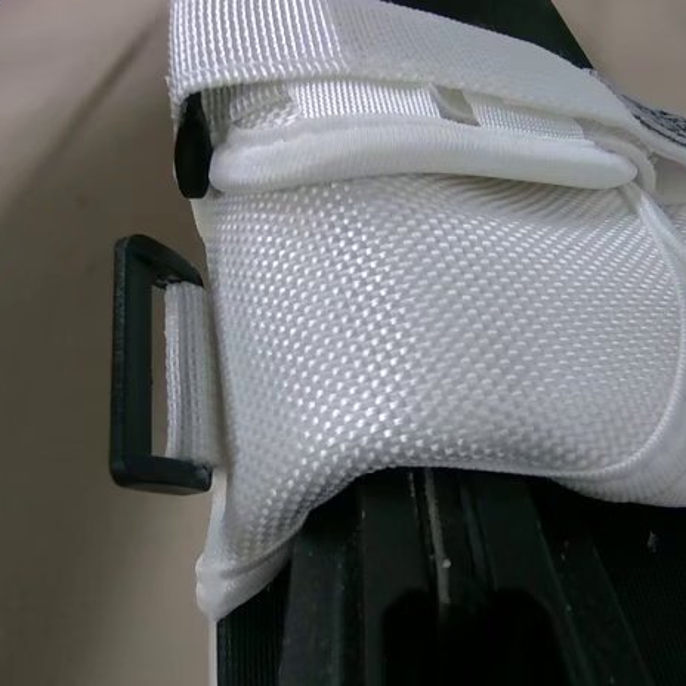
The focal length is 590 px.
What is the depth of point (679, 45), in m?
0.18
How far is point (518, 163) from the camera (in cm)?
7.5
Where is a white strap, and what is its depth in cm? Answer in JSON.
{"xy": [192, 402], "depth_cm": 7.6}
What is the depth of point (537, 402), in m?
0.06
